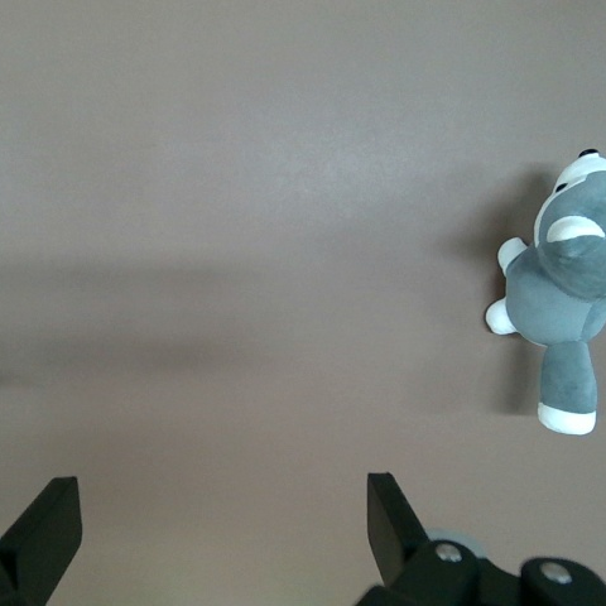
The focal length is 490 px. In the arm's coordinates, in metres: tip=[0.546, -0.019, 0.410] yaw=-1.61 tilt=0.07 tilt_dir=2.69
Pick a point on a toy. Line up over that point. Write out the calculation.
Toy: at (588, 259)
Going straight down, the gripper lands at: (253, 294)
Offset right in the picture ≈ 0.288 m
Offset up in the picture ≈ 0.048 m
Picture right, in the arm's axes = (cos(yaw), sin(yaw)) = (cos(-1.61), sin(-1.61)) = (-0.039, -0.999)
Picture up, in the arm's axes = (-sin(yaw), cos(yaw)) = (0.999, -0.039)
Move = offset right · picture right + offset up · picture up = 0.288 · (-0.039, -0.999) + 0.048 · (0.999, -0.039) = (0.037, -0.290) m
Goal = tip + move = (0.546, -0.019) + (0.037, -0.290) = (0.583, -0.309) m
Distance to move = √(0.037² + (-0.290)²) = 0.292 m
Lined up before the move (within 0.02 m)? 0.292 ≥ 0.02, so no
